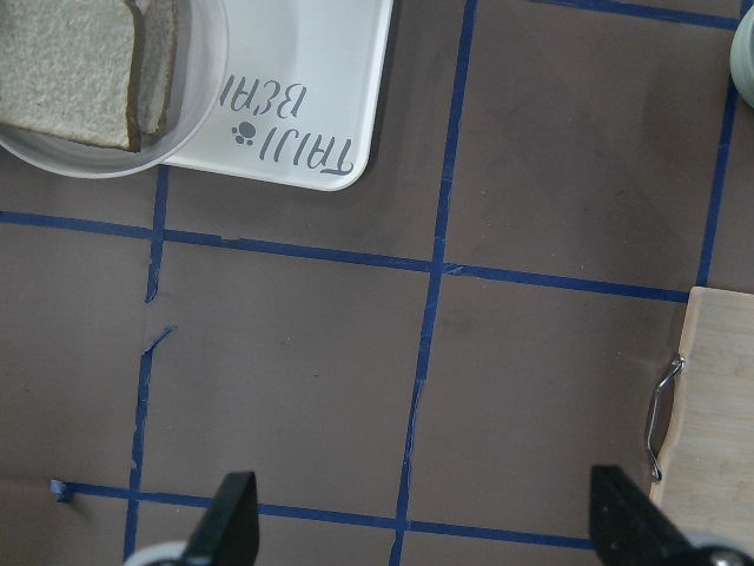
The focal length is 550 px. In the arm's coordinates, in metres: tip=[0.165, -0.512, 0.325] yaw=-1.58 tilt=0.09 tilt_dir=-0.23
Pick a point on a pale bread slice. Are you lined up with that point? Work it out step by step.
Pale bread slice: pixel (158, 100)
Spot straight below the gripper: (387, 338)
Offset right in the image ~ -0.179 m
Offset up in the image ~ 0.199 m
Image right, in the arm's axes = (cos(yaw), sin(yaw)) = (cos(-1.58), sin(-1.58)) = (-0.009, -1.000)
Image up, in the arm's axes = (-sin(yaw), cos(yaw)) = (1.000, -0.009)
Move = offset right * image right + offset up * image up = -0.179 * (-0.009, -1.000) + 0.199 * (1.000, -0.009) = (0.201, 0.177) m
New position = tip + move = (0.165, -0.512) + (0.201, 0.177) = (0.366, -0.335) m
Distance to move = sqrt(0.201**2 + 0.177**2) = 0.268 m
Lined up (within 0.02 m)? 0.268 >= 0.02, so no
